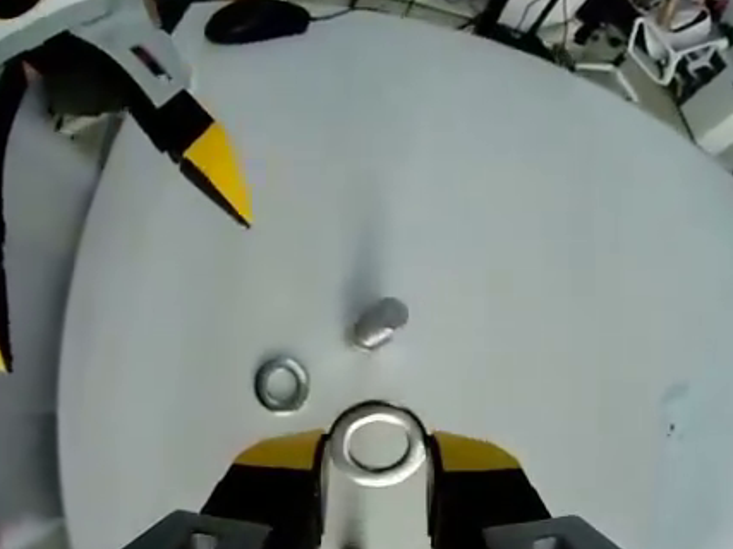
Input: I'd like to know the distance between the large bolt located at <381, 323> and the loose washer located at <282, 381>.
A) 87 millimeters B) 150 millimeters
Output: A) 87 millimeters
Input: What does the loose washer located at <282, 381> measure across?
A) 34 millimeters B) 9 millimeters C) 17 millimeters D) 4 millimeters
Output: A) 34 millimeters
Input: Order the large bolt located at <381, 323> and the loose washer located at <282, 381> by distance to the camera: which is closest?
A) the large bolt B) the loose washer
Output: A) the large bolt
